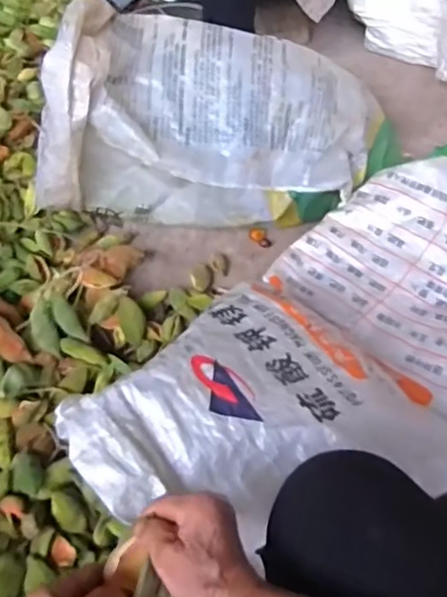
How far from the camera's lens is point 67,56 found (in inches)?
36.61

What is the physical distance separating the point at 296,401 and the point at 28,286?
652mm

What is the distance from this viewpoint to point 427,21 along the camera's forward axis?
1.334 metres

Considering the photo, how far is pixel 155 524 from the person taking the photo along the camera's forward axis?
47.9 cm

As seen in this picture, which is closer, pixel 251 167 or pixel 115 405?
pixel 115 405

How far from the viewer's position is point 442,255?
36.90 inches

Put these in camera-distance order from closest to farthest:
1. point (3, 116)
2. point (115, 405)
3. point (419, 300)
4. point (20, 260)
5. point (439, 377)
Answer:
point (115, 405), point (439, 377), point (419, 300), point (20, 260), point (3, 116)

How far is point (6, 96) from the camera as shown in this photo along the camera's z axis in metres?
1.448

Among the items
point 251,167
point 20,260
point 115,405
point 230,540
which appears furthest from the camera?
point 20,260

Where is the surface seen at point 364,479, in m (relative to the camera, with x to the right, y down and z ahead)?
(0.108, 0.137, 0.466)

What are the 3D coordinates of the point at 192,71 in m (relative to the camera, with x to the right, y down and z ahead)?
(-0.054, -0.400, 1.042)

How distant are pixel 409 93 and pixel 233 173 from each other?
0.587 m

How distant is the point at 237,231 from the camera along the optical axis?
3.912 ft

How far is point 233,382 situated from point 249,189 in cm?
46.0

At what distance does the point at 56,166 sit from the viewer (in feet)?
3.373

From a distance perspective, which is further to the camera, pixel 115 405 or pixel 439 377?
pixel 439 377

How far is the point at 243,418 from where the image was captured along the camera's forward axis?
0.651 metres

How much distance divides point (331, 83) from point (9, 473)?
2.713 feet

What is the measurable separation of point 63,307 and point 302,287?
15.58 inches

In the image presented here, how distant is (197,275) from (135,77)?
1.209ft

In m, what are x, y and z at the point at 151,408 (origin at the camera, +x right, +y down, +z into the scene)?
(-0.076, 0.115, 0.647)

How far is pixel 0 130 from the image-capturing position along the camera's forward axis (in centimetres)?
138.8
